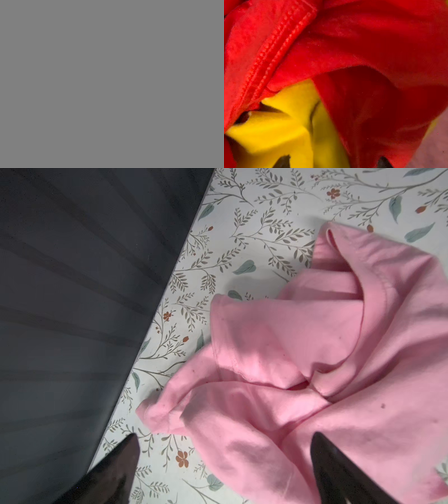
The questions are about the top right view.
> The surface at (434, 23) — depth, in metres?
0.097
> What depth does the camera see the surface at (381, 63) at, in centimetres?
9.8
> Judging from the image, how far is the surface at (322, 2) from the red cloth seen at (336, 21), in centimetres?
1.2
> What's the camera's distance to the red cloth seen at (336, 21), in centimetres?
10.6
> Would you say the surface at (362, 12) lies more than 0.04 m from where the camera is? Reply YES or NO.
YES
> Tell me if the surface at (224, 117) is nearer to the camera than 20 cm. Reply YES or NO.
YES
